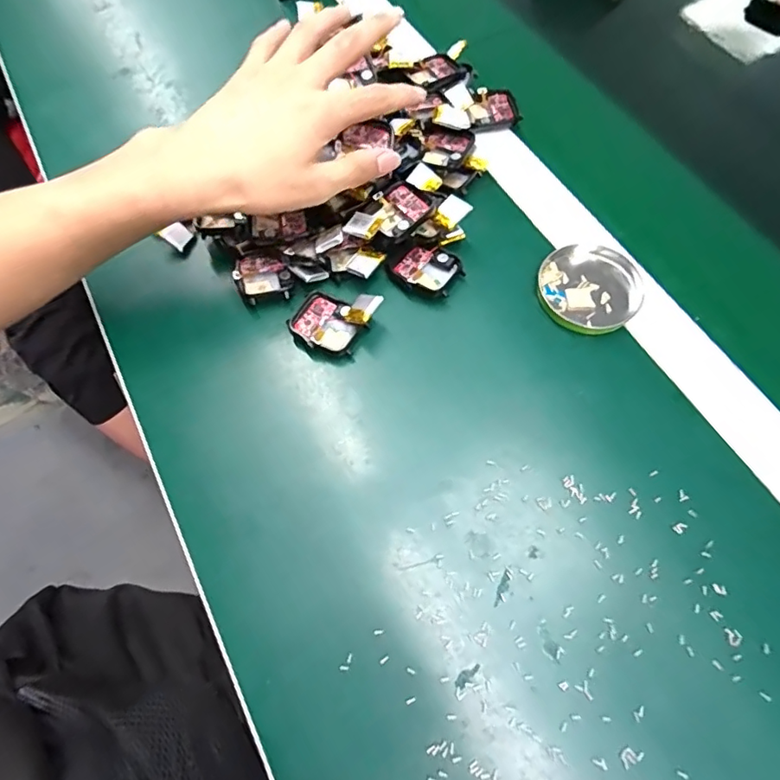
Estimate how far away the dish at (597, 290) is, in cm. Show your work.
Opposite edges: (536, 289), (643, 289)
Physical size ≈ 7.1 cm
Size in pixels = 643 − 536 = 107 px
Focal length ≈ 520 px
Distance from the camera = focal length × physical size / size in pixels = 520 × 7.1 / 107 = 34.5 cm
